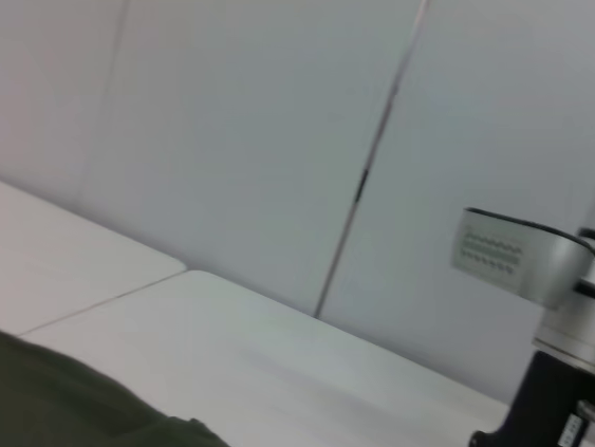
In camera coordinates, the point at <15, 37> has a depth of 34.9 in.
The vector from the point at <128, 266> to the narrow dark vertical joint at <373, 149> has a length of 12.9 in.
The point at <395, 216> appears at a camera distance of 30.3 in.
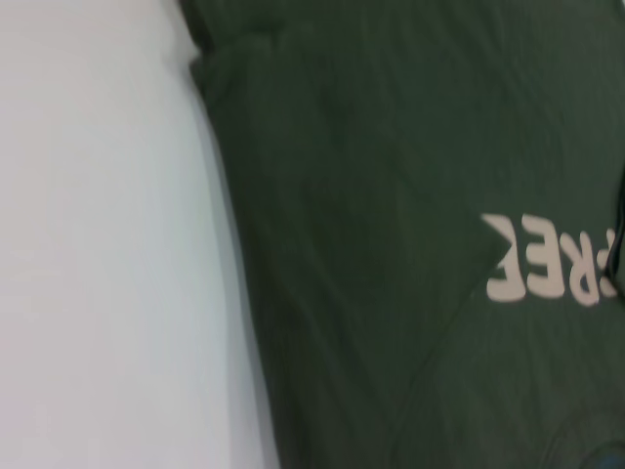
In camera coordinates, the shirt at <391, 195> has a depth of 13.3 in.
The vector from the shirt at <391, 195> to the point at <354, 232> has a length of 1.6 in.
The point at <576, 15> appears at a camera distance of 22.1 in.
